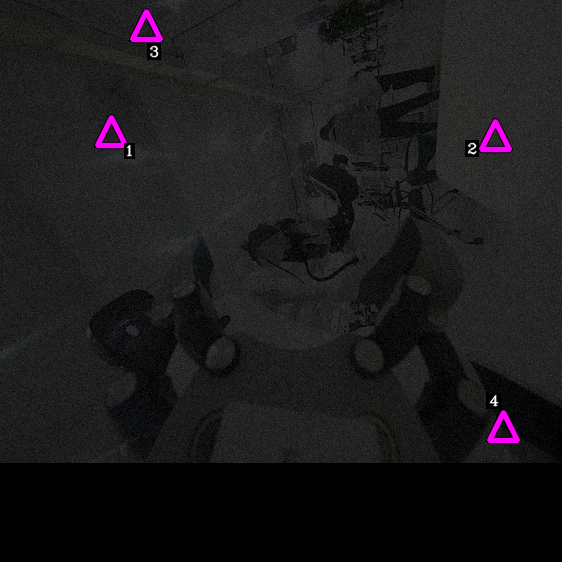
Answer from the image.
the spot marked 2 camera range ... 1.0 ft
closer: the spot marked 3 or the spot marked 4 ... The spot marked 4
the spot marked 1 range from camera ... 12.1 ft
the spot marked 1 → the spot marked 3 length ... 6.9 ft
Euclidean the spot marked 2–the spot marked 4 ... 1.9 ft
